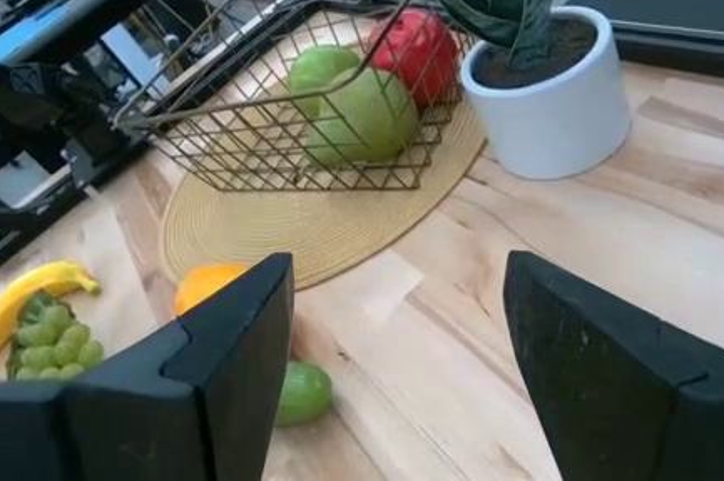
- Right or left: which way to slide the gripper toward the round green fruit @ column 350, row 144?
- Left.
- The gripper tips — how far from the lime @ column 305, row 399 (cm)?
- Around 22.6 centimeters.
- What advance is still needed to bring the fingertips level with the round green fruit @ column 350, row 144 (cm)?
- Around 32.1 centimeters.
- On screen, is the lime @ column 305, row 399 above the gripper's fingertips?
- No.
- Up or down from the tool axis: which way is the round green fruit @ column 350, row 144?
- Down.
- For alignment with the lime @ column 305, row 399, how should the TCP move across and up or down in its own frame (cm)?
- 3.7 centimeters left, then 16.5 centimeters down.
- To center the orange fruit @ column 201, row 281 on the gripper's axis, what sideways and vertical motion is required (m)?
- 0.117 meters left, then 0.142 meters down.
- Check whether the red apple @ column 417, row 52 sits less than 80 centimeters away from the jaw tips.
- Yes.
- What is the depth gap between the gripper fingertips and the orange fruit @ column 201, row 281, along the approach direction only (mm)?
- Around 240 millimeters.
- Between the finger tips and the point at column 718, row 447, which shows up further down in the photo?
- The point at column 718, row 447.
